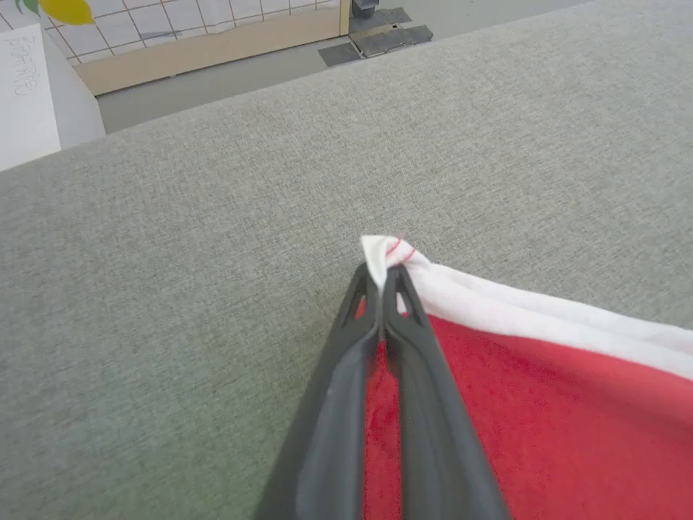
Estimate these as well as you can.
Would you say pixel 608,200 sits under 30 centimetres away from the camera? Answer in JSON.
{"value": true}
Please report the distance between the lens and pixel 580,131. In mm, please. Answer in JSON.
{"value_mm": 175}
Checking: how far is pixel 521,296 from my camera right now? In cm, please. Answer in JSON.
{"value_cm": 12.6}
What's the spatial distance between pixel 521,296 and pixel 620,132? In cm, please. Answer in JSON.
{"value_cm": 12.8}
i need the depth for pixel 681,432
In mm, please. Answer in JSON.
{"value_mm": 110}
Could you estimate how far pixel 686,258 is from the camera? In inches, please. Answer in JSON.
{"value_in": 5.8}
